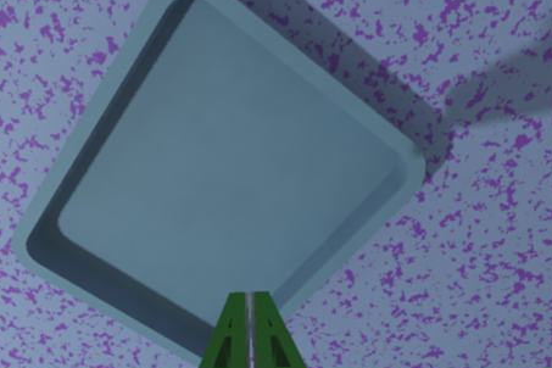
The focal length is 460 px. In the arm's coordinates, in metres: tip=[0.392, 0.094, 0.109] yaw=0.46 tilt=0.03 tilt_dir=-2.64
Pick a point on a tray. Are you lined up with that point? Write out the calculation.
Tray: at (212, 177)
Where the gripper would land: (250, 177)
Offset right in the picture ≈ -0.018 m
Offset up in the picture ≈ 0.001 m
Picture right, in the arm's axes = (cos(yaw), sin(yaw)) = (cos(0.46), sin(0.46)) = (0.896, 0.444)
Picture up, in the arm's axes = (-sin(yaw), cos(yaw)) = (-0.444, 0.896)
Move = offset right * picture right + offset up * picture up = -0.018 * (0.896, 0.444) + 0.001 * (-0.444, 0.896) = (-0.017, -0.007) m
Target = tip + move = (0.392, 0.094) + (-0.017, -0.007) = (0.375, 0.087) m
Length of the move = sqrt((-0.017)^2 + (-0.007)^2) = 0.018 m
Lined up (within 0.02 m)? 0.018 < 0.02, so yes
